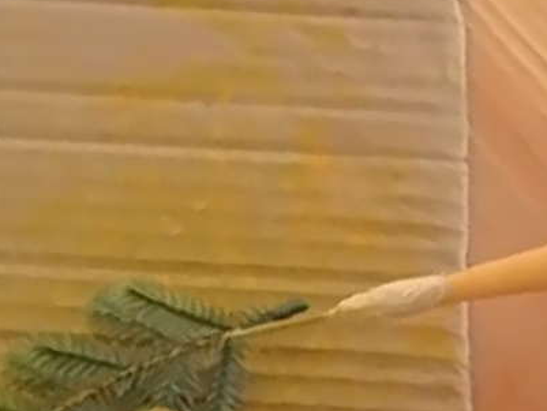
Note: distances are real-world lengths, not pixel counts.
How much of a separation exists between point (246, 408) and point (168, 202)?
61 mm

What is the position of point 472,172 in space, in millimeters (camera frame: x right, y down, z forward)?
(56, -9, 298)

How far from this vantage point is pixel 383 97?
30.2cm

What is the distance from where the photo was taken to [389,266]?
0.280 meters

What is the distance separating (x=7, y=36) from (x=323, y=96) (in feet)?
0.308

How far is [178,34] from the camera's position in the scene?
0.303m

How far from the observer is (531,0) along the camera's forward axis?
0.322 metres

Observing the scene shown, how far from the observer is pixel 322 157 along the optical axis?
29.3cm

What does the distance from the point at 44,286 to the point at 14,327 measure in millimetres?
14

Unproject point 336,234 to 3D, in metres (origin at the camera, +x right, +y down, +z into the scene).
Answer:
(0.017, 0.008, 0.284)

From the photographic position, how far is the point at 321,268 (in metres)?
0.280

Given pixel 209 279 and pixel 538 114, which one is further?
pixel 538 114

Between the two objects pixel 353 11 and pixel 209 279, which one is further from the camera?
pixel 353 11

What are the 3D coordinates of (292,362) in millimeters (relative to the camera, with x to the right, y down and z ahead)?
(5, 41, 271)

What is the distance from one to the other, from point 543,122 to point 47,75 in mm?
144

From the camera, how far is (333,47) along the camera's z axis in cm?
30.6

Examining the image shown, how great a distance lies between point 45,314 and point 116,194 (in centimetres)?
3.9

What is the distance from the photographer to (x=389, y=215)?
28.8 cm

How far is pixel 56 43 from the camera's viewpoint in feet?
0.985
